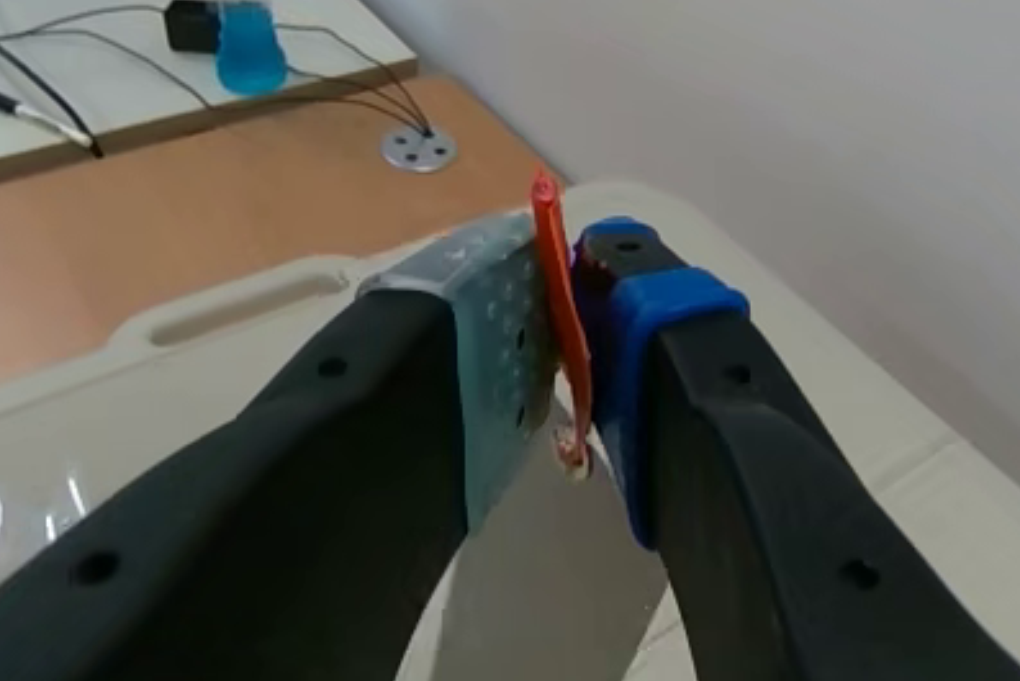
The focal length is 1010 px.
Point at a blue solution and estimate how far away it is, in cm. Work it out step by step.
Pixel: (250, 65)
Edges: (251, 3), (251, 93)
Size in the image = 93 − 3 = 90 px
Real size ≈ 9.1 cm
Depth = focal length × real size / size in the image = 1010 × 9.1 / 90 = 102.1 cm
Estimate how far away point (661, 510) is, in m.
0.107
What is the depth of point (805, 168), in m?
0.758
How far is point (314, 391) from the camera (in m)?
0.086
